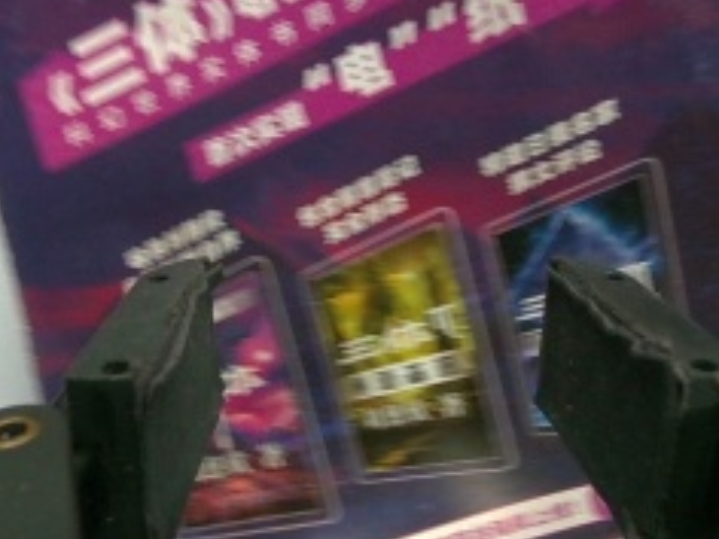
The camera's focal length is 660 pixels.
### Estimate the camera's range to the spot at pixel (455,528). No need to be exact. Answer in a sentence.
It's 0.17 meters away.

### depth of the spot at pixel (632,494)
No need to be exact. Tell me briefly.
Around 0.08 meters.

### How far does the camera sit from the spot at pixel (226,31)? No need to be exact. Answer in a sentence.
That's 0.15 meters.

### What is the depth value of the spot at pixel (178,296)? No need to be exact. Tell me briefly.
Looks like 0.09 meters.

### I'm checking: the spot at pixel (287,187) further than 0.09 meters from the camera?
Yes.

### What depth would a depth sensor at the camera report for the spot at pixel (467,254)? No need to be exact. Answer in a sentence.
That's 0.16 meters.

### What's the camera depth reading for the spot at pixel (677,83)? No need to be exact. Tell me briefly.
Approximately 0.15 meters.

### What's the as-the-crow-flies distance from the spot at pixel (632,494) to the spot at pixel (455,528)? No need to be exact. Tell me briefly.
Roughly 0.10 meters.

